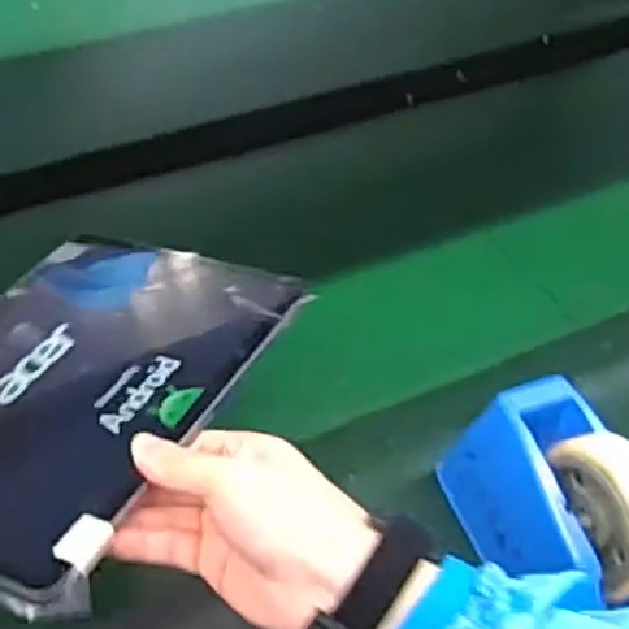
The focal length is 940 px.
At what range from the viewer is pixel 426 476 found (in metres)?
0.624

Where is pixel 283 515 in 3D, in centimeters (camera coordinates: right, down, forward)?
(-1.3, 8.3, 38.2)

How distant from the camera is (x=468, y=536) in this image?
1.946ft

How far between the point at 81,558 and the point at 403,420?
333 millimetres

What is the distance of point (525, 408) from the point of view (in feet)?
1.826

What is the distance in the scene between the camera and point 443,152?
102.9 centimetres

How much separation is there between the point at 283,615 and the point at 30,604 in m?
0.105

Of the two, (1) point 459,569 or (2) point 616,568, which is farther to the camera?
(2) point 616,568

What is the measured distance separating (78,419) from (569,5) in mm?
903

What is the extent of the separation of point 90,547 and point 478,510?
0.281 metres

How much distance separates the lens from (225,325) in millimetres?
516

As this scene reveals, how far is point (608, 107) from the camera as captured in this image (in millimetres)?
1080

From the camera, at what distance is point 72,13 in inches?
39.91

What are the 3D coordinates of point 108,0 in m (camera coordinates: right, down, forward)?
(-0.225, -0.338, 1.039)

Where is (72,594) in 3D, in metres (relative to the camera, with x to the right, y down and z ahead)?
(-0.099, 0.114, 0.368)

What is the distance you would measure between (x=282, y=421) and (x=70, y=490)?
26.3 cm

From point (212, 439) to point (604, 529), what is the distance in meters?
0.240

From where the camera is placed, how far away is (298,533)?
0.376 meters

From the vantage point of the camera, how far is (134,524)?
419 mm
